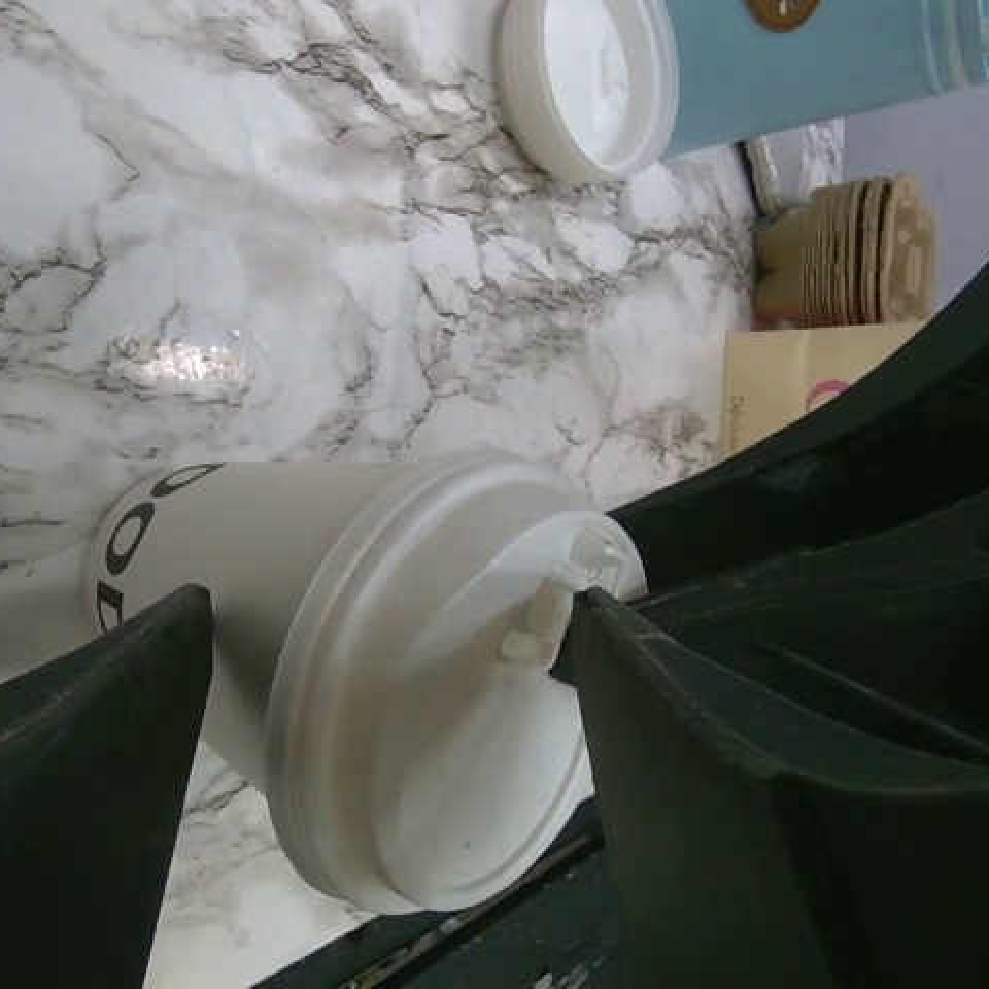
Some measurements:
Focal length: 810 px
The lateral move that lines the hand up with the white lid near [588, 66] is 76 millimetres to the right.
